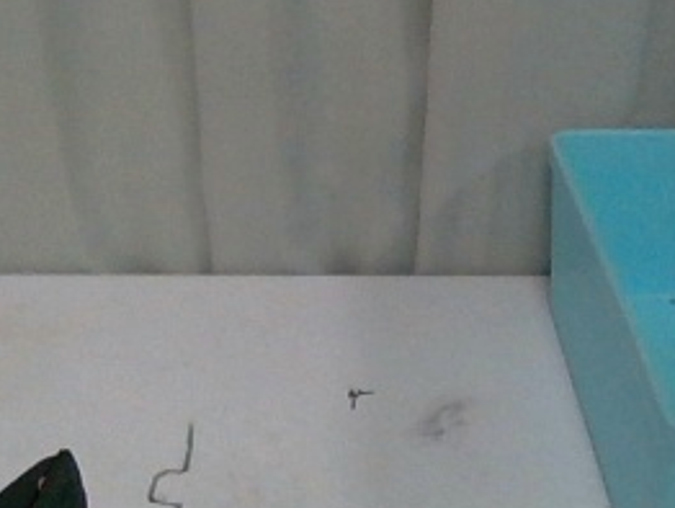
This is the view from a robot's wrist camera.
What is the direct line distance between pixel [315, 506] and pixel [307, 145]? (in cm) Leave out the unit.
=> 19.7
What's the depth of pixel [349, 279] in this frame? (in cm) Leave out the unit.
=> 60.0
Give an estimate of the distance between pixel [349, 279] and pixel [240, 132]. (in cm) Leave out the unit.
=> 11.3
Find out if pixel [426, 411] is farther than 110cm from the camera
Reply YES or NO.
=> NO
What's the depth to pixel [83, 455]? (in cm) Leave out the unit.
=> 48.1
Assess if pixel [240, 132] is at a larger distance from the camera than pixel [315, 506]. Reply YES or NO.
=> YES
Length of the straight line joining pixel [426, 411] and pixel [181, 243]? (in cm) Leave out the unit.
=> 18.3
